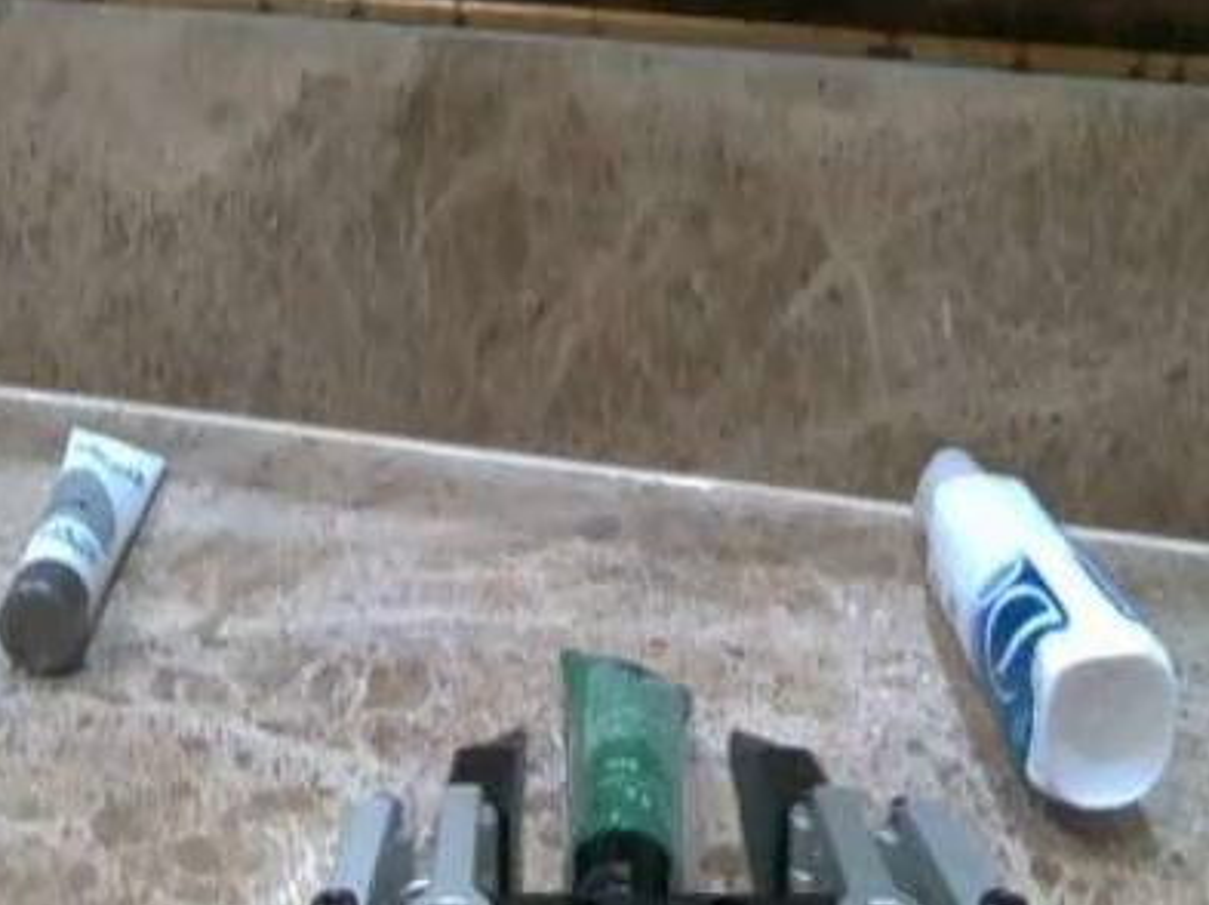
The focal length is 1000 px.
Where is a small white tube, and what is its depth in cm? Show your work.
Position in the image: (1075, 675)
Edges: (971, 660), (1114, 589)
Apparent span = sqrt((1114 - 971)^2 + (660 - 589)^2) = 160 px
Physical span: about 3.8 cm
Depth = focal length * physical span / apparent span = 1000 * 3.8 / 160 = 23.8 cm
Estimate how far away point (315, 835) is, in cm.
23.6
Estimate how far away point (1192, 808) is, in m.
0.257
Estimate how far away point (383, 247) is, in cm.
38.8
